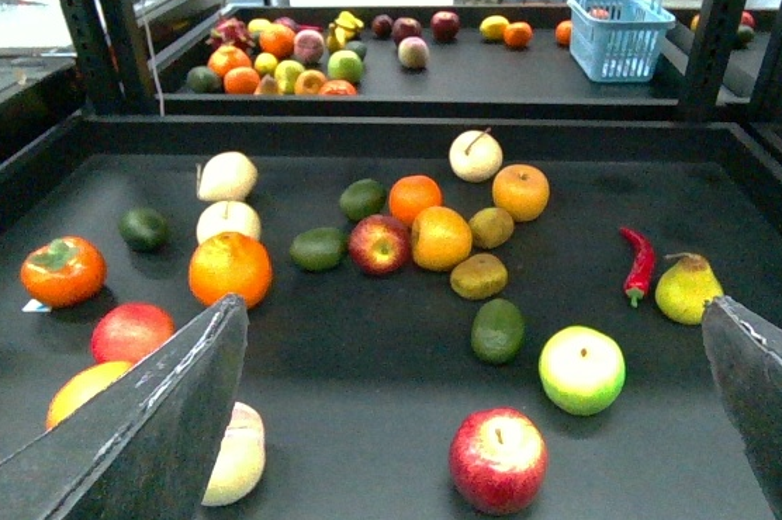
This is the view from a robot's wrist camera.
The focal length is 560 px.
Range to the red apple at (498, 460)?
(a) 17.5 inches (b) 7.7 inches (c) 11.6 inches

a

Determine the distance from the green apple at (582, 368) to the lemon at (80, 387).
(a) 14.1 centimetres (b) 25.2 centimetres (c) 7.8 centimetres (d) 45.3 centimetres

d

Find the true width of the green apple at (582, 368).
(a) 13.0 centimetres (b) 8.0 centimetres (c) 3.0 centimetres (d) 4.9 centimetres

b

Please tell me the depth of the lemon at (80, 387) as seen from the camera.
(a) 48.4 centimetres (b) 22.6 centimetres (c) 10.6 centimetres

a

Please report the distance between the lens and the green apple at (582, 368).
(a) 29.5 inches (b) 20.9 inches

b

